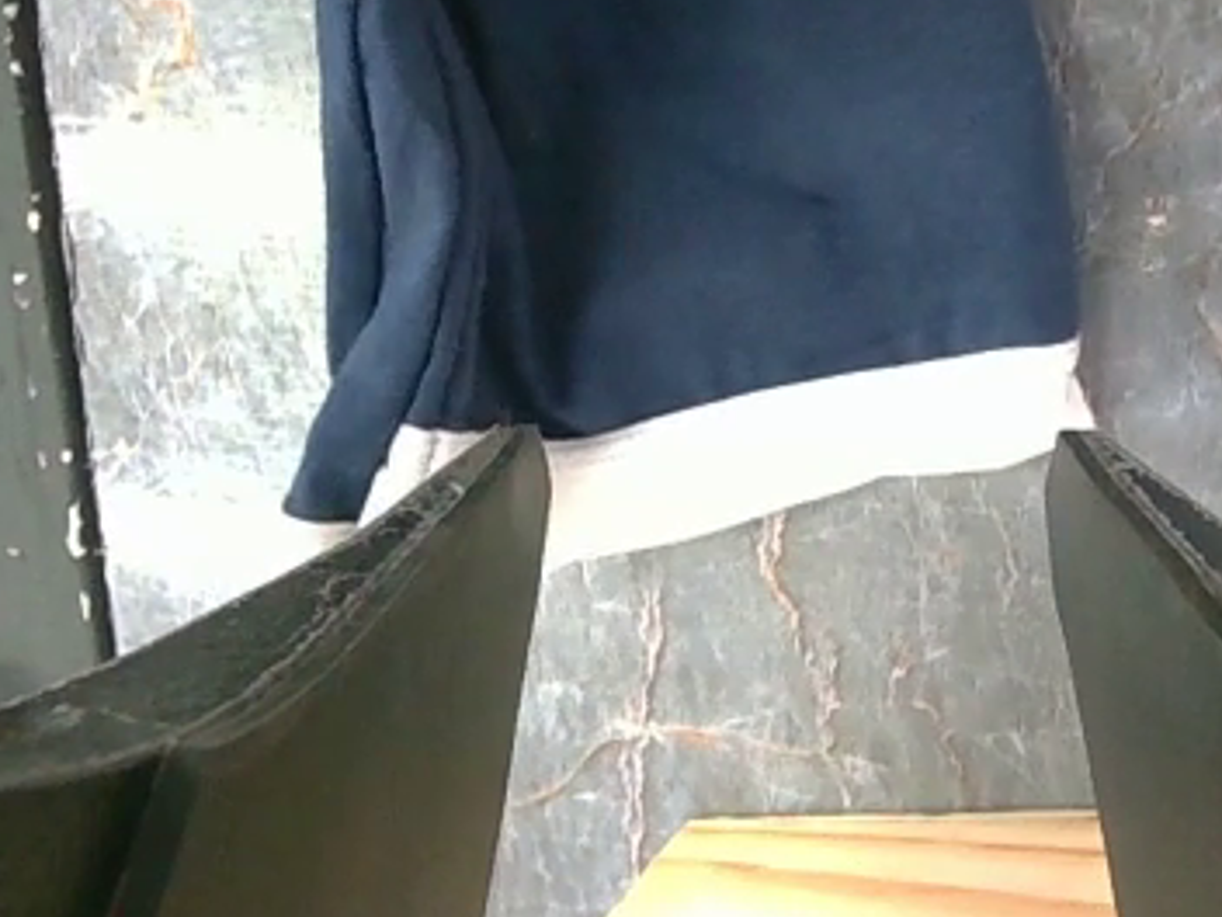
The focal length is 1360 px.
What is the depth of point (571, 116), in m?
0.22
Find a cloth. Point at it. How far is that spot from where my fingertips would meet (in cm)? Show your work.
Where the fingertips would meet: at (795, 471), depth ~ 14.9 cm
Cloth: at (699, 175), depth ~ 21.3 cm
Forward = object depth - fingertip depth = 21.3 - 14.9 = 6.4 cm
Right of the fingertips ~ -1.6 cm
Down from the fingertips ~ -3.7 cm
Total distance = sqrt(forward**2 + right**2 + down**2) = sqrt(6.4**2 + (-1.6)**2 + (-3.7)**2) = 7.6 cm
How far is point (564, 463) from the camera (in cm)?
22.2
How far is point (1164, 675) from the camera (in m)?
0.10
